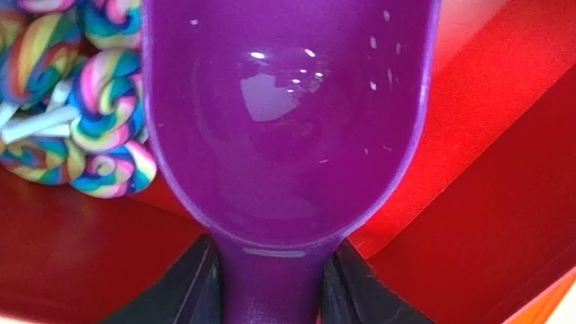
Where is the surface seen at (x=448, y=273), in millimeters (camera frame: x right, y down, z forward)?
(67, 47, 252)

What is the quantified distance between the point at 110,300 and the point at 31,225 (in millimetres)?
36

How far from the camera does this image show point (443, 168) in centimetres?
26.2

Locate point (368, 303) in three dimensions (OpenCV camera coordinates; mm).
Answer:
(13, 23, 97)

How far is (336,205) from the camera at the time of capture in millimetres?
118

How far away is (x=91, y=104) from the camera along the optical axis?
18.0 centimetres

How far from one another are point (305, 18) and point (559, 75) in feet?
0.525

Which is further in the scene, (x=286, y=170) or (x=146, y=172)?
(x=146, y=172)

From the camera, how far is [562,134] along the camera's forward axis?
0.233 meters

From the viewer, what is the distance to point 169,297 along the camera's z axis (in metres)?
0.099

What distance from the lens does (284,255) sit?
11.6 cm

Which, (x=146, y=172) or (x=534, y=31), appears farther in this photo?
(x=534, y=31)

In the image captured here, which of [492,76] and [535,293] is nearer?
[535,293]

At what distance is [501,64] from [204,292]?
7.01 inches

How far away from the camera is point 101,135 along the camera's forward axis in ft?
0.626

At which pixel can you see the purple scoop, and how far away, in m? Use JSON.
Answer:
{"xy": [294, 55], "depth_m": 0.121}

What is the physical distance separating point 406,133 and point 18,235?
0.130 m

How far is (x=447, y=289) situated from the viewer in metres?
0.249
